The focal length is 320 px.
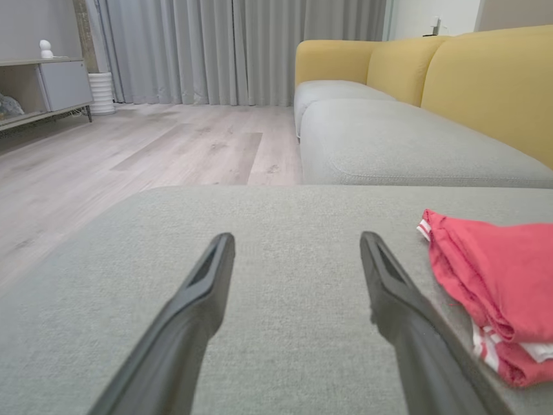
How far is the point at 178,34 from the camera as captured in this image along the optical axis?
333.9 cm

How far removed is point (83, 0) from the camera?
274.1cm

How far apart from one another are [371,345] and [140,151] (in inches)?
77.77

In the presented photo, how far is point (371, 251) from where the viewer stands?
9.2 cm

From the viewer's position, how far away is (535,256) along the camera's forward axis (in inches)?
9.43

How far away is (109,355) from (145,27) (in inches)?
151.63

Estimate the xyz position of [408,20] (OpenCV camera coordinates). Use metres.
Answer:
(1.083, -1.538, 2.538)

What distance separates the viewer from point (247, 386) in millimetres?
195

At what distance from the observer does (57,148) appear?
6.554 ft

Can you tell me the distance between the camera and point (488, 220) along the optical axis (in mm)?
358

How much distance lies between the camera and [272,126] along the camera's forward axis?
262.7 cm

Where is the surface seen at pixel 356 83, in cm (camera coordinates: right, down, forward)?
(61.6, -94.6, 240.1)

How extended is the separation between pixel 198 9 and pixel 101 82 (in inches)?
47.92

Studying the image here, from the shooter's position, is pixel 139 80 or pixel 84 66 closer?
pixel 84 66

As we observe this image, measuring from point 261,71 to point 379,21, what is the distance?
52.09 inches

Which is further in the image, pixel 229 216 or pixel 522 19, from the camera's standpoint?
pixel 522 19

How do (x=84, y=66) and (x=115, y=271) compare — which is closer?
(x=115, y=271)

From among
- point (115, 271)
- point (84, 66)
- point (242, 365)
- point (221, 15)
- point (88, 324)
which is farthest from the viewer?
point (221, 15)

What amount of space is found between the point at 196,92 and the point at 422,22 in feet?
7.70

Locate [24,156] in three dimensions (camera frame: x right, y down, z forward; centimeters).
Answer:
(-144.9, -29.1, 187.0)

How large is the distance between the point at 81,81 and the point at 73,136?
52.1 centimetres

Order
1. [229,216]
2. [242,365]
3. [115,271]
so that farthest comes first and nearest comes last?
[229,216] > [115,271] > [242,365]

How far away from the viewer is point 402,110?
120.9cm
